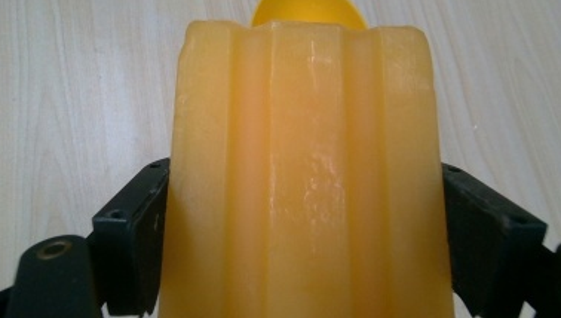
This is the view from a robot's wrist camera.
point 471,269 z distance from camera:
2.9 inches
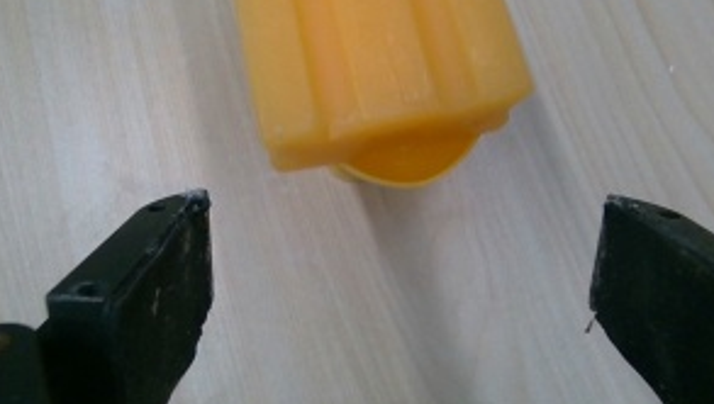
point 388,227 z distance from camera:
8.4 inches
